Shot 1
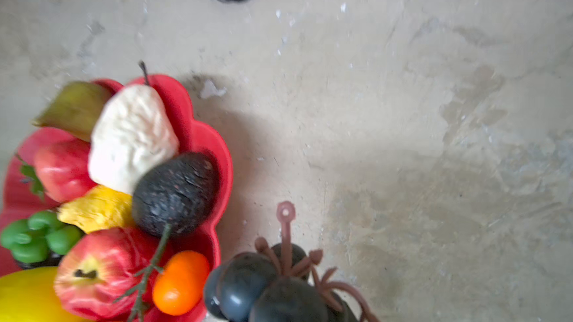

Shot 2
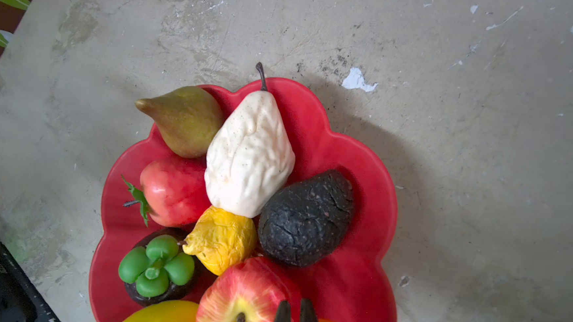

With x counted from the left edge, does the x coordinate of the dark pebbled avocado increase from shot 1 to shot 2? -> yes
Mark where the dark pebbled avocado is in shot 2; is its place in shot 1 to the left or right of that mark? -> left
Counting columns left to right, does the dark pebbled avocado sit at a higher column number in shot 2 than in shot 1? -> yes
